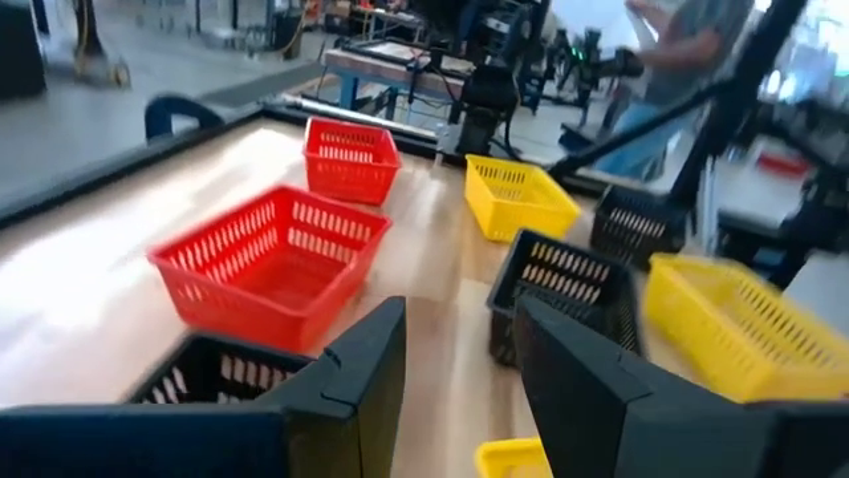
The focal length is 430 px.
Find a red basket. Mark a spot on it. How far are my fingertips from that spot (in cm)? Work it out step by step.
Where the fingertips would meet: at (467, 318), depth ≈ 11.0 cm
Red basket: at (352, 178), depth ≈ 51.8 cm
Forward = object depth − fingertip depth = 51.8 − 11.0 = 40.8 cm
Right of the fingertips ≈ -10.1 cm
Down from the fingertips ≈ -9.6 cm
Total distance = √(forward² + right² + down²) = √(40.8² + (-10.1)² + (-9.6)²) = 43.1 cm
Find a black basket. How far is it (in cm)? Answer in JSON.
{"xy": [555, 272], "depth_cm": 43.4}
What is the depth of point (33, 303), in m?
0.285
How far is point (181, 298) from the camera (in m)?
0.277
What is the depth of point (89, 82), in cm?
334.7
